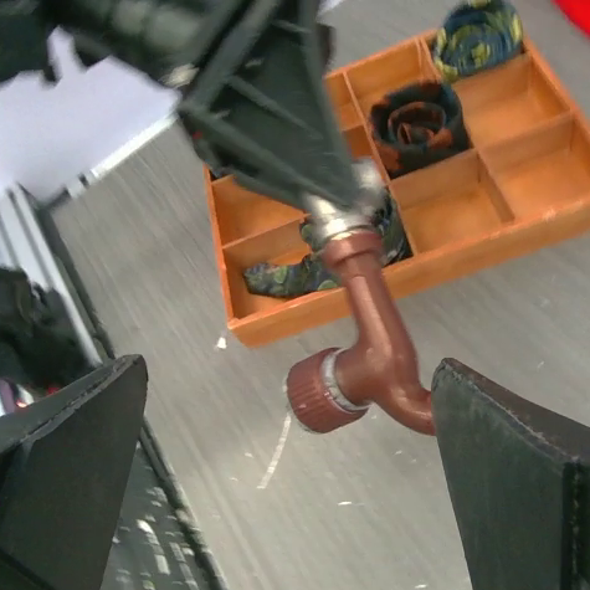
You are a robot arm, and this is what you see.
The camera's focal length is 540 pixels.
the knob offset from gripper (L/R):
1.6 cm to the right
the curved spout side-to-side offset relative to the gripper:
3.2 cm to the right
the curved spout forward distance from tips along the approach axis:
4.4 cm
